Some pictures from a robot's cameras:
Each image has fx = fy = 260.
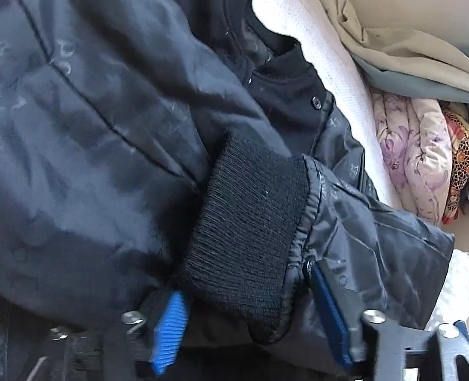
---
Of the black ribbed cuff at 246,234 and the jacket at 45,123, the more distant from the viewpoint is the black ribbed cuff.
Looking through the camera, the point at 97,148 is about 84 mm away.
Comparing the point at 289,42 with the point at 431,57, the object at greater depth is the point at 431,57.
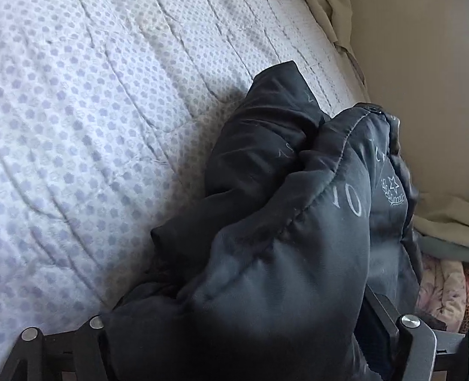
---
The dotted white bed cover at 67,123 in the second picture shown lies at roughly 91 mm from the camera.
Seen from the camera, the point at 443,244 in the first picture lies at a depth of 181 mm.
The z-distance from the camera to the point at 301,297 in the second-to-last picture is 116 mm.
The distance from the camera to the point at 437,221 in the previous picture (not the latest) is 712 mm.
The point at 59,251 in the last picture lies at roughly 80 mm from the camera.
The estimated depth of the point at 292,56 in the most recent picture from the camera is 319 mm.
